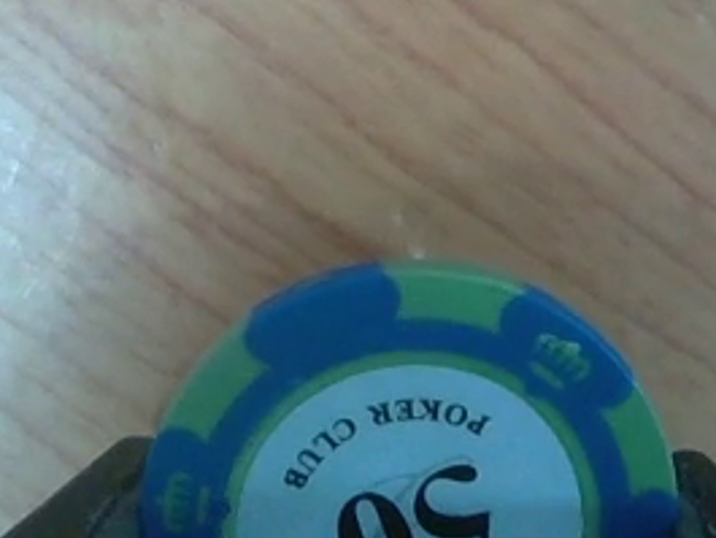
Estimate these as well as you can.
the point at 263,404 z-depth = 8 centimeters
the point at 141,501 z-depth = 8 centimeters
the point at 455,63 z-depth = 9 centimeters
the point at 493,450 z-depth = 8 centimeters
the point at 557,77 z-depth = 9 centimeters
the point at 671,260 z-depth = 10 centimeters
